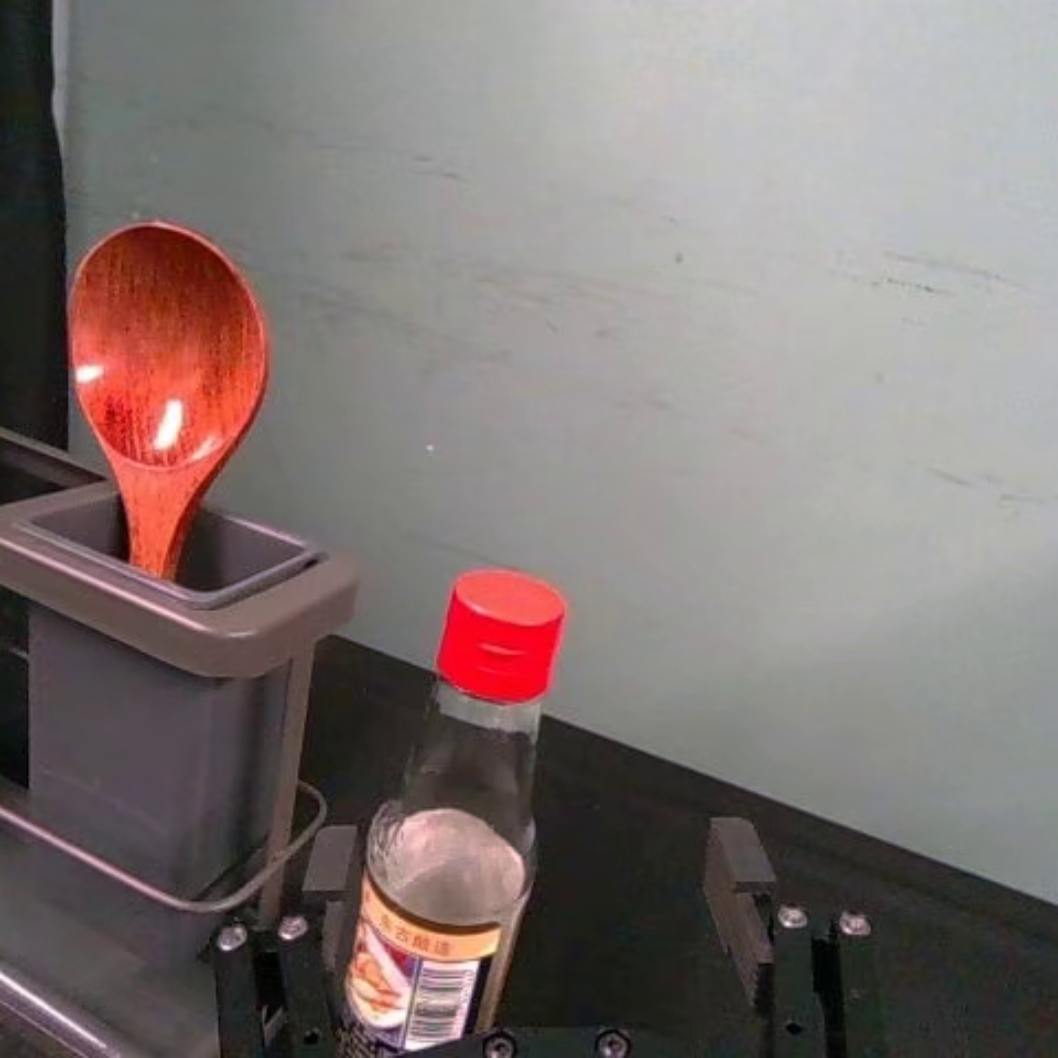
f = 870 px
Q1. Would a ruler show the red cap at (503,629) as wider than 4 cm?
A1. no

